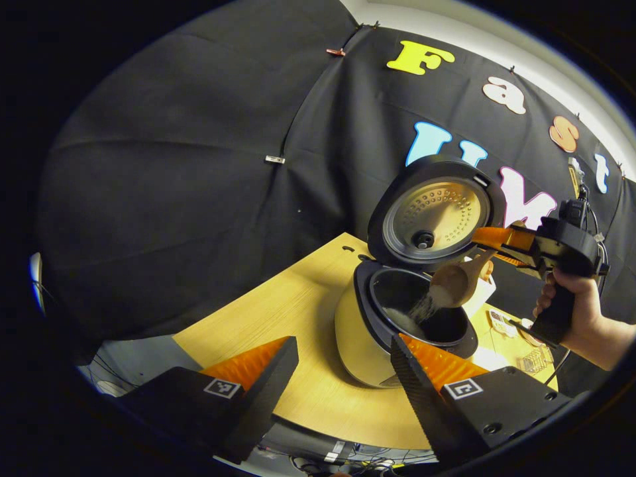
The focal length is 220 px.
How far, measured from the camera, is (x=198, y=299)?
81.6 centimetres

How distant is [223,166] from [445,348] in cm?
82.1

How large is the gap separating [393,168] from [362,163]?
0.132m

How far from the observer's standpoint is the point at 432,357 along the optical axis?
9.3cm

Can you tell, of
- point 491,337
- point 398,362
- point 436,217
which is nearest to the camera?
point 398,362

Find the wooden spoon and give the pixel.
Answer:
(459, 281)

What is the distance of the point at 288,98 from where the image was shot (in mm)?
692

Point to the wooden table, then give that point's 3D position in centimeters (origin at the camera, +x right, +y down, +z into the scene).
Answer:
(272, 317), at (-9.2, 17.3, 38.0)

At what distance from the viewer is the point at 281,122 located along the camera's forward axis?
75.6cm

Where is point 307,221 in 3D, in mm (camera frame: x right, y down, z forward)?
(-52, -90, 988)

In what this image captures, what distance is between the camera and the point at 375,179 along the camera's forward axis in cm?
81.6

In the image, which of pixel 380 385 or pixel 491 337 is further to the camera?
pixel 491 337

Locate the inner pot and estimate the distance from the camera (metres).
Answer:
(417, 311), 0.396 metres

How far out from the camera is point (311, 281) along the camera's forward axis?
0.531 meters

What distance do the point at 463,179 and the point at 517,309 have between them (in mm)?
1028

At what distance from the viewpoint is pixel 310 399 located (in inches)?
9.19

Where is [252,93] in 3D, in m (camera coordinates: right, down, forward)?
(-0.251, -0.567, 0.542)

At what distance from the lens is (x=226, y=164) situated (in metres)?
0.664

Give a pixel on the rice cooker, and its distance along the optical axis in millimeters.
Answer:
(384,324), 248 millimeters

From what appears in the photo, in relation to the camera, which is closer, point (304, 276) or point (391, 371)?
point (391, 371)

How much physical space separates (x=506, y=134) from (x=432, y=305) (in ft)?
2.960
